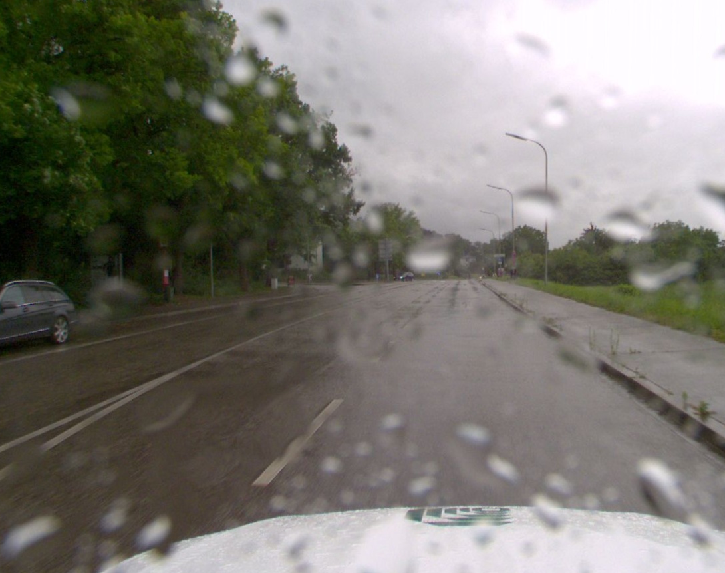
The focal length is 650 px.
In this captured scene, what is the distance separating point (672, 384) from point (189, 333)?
1209 centimetres

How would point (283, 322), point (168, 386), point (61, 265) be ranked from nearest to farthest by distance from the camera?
point (168, 386) < point (283, 322) < point (61, 265)

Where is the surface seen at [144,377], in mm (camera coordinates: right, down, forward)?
(-3087, 1292, 9936)

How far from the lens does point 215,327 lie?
17610 millimetres

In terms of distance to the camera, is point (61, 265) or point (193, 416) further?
point (61, 265)

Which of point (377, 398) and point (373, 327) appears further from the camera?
point (373, 327)

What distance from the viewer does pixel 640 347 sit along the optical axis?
10.1 m

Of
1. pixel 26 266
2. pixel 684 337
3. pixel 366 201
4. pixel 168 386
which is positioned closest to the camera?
pixel 168 386

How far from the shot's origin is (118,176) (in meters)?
23.0

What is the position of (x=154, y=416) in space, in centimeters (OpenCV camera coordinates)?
(-208, 131, 703)

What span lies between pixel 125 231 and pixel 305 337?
2315 cm

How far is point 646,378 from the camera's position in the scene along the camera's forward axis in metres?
7.61

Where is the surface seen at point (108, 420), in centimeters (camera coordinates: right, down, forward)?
(-253, 133, 704)

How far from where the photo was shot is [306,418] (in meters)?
6.72

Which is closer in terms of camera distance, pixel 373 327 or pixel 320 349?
pixel 320 349

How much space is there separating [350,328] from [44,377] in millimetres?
7755

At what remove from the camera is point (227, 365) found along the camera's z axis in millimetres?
10791

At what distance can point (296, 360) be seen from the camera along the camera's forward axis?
427 inches

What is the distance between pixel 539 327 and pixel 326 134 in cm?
4257

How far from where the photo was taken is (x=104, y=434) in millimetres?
6393

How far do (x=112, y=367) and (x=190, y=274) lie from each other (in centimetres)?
3007

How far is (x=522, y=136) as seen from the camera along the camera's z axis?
35458 mm

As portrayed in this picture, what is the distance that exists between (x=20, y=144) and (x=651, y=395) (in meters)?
16.0
